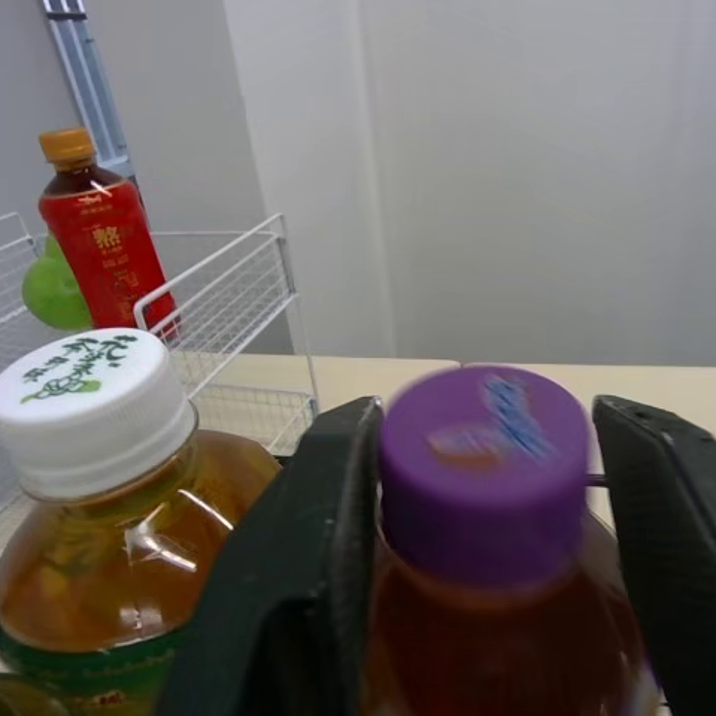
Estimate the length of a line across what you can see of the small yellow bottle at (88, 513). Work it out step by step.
Physical size ~ 6.7 cm
Endpoints: (7, 666), (171, 359)
Size in the image = sqrt((171 - 7)**2 + (666 - 359)**2) = 348 px
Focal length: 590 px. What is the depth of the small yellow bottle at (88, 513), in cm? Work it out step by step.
Depth = focal length * physical size / size in the image = 590 * 6.7 / 348 = 11.4 cm
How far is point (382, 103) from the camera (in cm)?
100.2
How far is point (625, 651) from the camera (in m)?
0.083
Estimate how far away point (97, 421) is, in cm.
9.8
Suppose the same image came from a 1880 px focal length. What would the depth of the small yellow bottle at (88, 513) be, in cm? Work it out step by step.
Depth = focal length * physical size / size in the image = 1880 * 6.7 / 348 = 36.2 cm
